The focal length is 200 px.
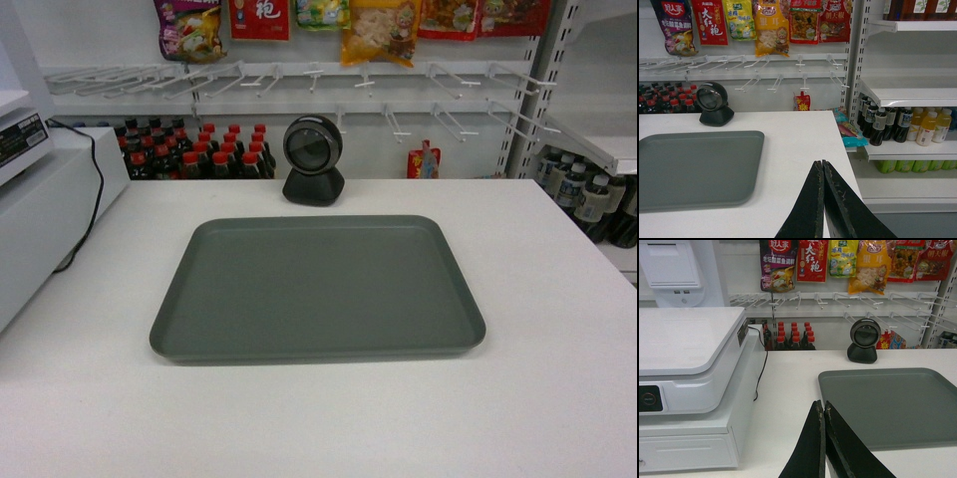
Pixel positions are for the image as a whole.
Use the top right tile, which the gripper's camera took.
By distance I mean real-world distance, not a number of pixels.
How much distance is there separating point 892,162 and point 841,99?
47.7 cm

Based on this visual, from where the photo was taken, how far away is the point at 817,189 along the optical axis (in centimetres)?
7.8

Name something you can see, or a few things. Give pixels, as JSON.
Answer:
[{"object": "shelf", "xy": [910, 89]}]

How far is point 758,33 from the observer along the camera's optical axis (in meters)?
0.966

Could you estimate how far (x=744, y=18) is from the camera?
925 mm

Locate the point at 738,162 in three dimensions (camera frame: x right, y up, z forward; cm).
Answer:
(-15.6, -9.6, 49.2)

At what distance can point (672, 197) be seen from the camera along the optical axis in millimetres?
403

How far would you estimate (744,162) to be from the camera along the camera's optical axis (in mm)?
490

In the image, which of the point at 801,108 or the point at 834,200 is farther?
the point at 801,108

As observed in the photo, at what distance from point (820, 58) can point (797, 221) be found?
3.537ft

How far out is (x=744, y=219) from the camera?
0.362 metres

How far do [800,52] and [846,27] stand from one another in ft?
0.840

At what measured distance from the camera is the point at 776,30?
94.7 centimetres

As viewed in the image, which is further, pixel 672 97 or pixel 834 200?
pixel 672 97

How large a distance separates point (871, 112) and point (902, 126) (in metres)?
0.177

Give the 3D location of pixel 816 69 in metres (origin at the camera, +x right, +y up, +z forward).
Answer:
(0.075, 0.299, 1.101)

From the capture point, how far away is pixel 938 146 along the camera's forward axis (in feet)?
3.404

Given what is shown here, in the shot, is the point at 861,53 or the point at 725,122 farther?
the point at 861,53
